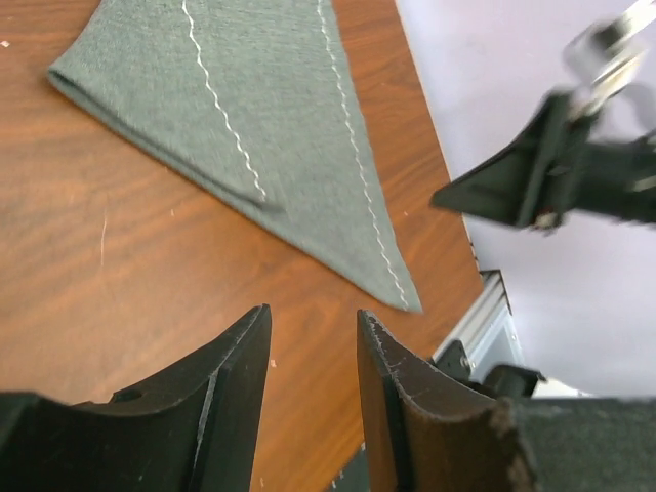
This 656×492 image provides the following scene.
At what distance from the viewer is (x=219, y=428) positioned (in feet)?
0.257

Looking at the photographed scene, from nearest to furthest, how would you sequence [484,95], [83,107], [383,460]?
[383,460], [83,107], [484,95]

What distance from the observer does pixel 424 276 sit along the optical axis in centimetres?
59.8

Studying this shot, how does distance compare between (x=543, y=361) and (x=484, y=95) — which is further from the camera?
(x=543, y=361)

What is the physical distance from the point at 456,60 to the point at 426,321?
1.374ft

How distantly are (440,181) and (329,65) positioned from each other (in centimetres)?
26.7

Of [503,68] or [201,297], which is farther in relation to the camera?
[503,68]

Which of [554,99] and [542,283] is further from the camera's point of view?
[542,283]

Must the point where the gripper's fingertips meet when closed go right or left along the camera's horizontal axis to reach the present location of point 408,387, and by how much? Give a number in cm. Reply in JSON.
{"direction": "right", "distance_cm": 2.2}

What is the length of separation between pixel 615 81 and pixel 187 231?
0.355m

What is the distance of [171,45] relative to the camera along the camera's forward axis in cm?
35.0

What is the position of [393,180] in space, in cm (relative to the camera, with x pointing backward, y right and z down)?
(-56.2, 8.2, -9.6)

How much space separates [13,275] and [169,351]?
0.122 meters

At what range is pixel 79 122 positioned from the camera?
298 mm

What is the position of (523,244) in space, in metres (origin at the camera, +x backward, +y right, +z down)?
(-0.710, 0.337, -0.009)

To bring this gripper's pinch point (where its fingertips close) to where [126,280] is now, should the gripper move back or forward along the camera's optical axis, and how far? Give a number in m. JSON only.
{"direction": "forward", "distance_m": 0.164}

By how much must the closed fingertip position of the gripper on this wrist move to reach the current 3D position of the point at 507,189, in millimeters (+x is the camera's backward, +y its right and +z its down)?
(-157, 141, -71)

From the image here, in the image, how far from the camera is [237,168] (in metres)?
0.380

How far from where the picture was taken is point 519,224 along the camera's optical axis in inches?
11.70

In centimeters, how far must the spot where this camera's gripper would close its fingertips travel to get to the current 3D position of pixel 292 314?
28.0

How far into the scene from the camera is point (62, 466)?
1.48 inches

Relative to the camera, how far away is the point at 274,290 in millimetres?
409

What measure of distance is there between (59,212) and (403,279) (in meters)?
0.393

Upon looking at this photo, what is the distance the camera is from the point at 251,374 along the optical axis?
0.360 ft

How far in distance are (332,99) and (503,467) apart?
1.629 feet

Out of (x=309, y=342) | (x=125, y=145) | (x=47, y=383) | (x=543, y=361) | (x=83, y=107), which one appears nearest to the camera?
(x=47, y=383)

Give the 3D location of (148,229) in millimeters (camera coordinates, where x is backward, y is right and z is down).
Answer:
(-327, -153, -17)
